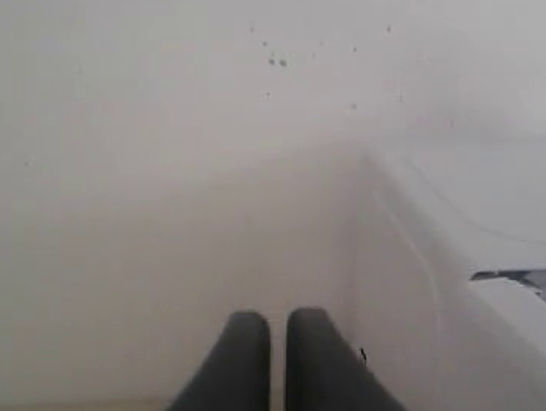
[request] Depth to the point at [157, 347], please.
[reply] 25.8 inches, roughly.
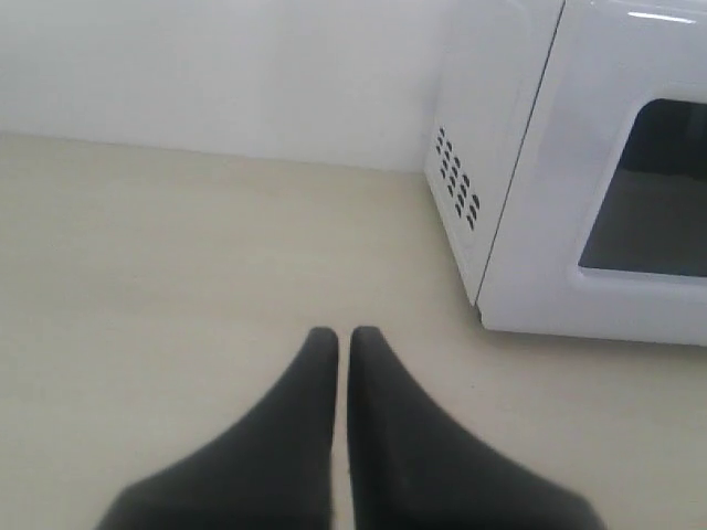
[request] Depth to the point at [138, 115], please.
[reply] 23.6 inches, roughly.
